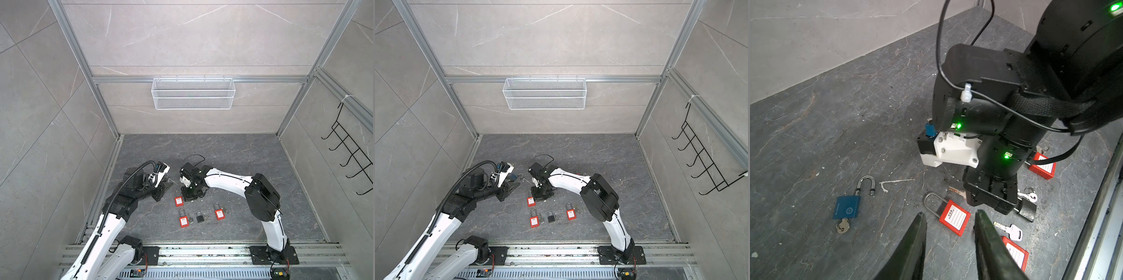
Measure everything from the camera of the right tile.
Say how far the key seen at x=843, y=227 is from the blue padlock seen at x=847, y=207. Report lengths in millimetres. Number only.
30
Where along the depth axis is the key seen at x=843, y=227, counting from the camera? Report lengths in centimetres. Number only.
29.1
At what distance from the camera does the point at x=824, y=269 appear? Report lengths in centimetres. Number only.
27.1
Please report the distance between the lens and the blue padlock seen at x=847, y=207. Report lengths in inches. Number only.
11.8
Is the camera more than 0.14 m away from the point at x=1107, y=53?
No
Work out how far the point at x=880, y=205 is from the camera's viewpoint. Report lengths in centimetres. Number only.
31.2
